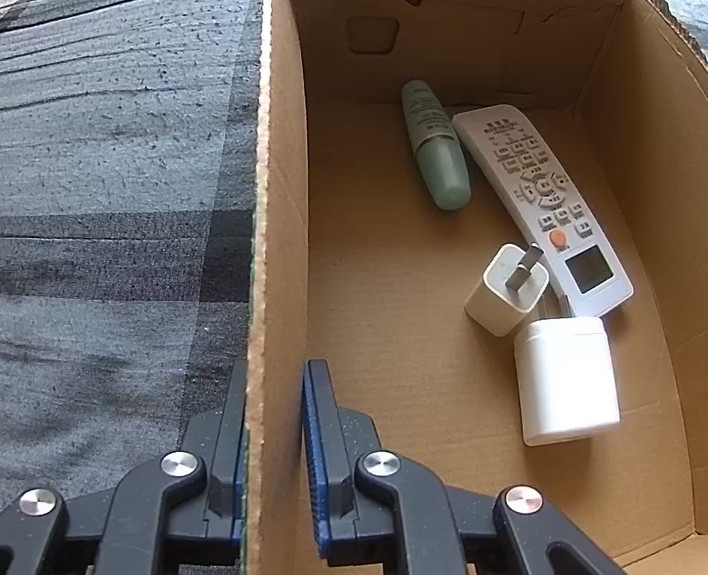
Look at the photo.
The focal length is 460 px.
Give a pixel on the green tube, and its distance along the optical axis in inches. If it isn't there, say 'NOT_FOUND'.
Answer:
(x=433, y=146), 9.1 inches
In this picture, how far from the camera is point (x=447, y=253)? I need it in inches.
Answer:
approx. 8.9 inches
distance from camera to the white remote? I need it in inches. If it isn't there, say 'NOT_FOUND'.
Answer:
approx. 8.8 inches
